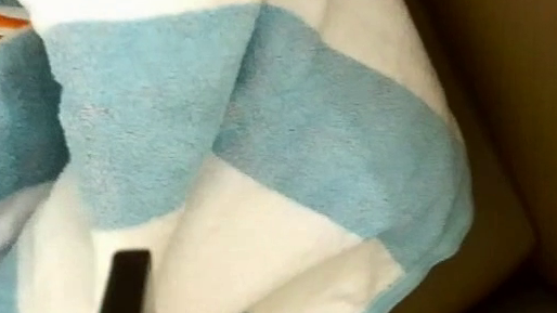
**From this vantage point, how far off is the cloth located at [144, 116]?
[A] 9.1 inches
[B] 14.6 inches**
B

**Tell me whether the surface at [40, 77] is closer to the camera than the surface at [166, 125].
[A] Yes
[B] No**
B

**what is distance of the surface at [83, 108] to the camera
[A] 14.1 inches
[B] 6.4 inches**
A

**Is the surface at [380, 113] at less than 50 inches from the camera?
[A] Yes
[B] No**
A

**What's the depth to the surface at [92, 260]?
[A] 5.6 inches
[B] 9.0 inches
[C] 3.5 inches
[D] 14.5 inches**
D

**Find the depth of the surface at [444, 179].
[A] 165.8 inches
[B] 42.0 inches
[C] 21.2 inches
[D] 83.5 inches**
C

